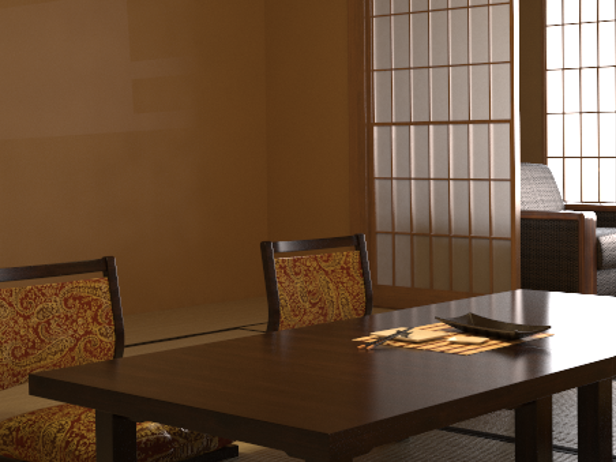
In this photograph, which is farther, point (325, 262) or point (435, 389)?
point (325, 262)

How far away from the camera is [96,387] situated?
2.77 metres

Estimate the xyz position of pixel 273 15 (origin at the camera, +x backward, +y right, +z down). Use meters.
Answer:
(-7.10, -0.20, -1.26)

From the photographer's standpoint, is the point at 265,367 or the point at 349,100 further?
the point at 349,100

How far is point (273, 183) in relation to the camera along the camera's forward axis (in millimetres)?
7183

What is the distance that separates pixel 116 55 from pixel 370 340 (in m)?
3.57

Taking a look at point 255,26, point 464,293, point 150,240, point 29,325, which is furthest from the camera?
point 255,26

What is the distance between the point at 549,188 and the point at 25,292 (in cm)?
394

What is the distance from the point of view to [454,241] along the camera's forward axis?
9.31 m

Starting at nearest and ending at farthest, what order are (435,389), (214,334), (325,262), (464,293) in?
(435,389), (325,262), (214,334), (464,293)

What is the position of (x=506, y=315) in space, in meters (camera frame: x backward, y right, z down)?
(-3.70, 0.61, 0.26)

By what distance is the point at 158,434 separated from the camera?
10.9 ft

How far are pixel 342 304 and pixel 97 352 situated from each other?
1079 mm

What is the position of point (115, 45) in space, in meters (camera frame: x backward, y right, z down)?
(-6.44, -1.00, -0.97)

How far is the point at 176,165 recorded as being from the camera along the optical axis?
6754mm

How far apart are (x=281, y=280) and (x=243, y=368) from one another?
4.83ft

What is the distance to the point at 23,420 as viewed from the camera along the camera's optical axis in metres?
3.45

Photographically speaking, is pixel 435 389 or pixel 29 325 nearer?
pixel 435 389

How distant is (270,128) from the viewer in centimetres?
717

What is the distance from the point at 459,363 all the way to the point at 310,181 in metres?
4.09

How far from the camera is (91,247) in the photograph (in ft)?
21.0

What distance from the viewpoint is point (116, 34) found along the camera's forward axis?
644 centimetres

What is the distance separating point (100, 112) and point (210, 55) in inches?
31.7
